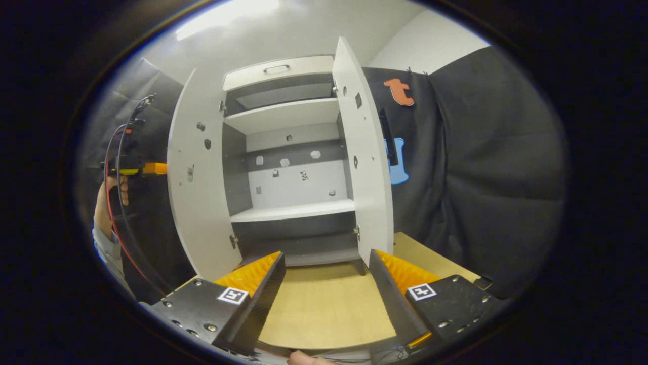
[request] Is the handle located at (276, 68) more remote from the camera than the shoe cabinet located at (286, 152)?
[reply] No
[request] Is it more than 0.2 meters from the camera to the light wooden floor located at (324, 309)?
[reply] Yes
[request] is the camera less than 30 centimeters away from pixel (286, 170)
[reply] No
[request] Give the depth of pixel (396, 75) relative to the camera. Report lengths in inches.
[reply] 30.7 inches
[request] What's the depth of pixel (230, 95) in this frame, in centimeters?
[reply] 51.6 centimeters
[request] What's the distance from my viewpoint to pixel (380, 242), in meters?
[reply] 0.318 meters
